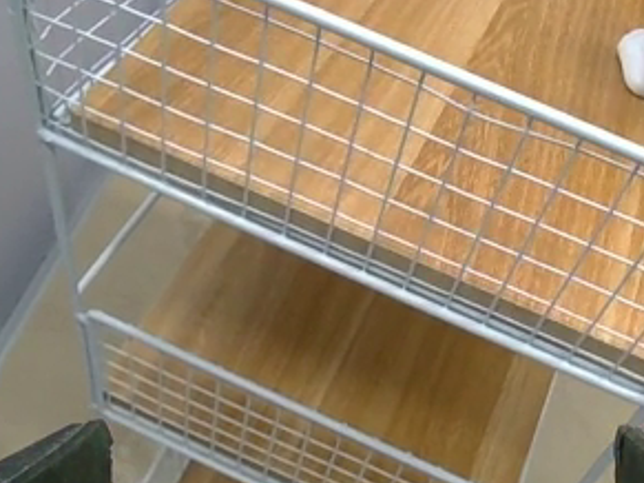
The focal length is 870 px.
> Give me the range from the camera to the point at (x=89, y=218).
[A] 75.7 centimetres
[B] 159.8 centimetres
A
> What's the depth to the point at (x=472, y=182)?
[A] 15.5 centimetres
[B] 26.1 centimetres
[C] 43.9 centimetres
B
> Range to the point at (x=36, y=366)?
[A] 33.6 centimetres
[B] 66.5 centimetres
B
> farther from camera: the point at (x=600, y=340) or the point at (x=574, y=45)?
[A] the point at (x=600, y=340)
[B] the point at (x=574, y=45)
B
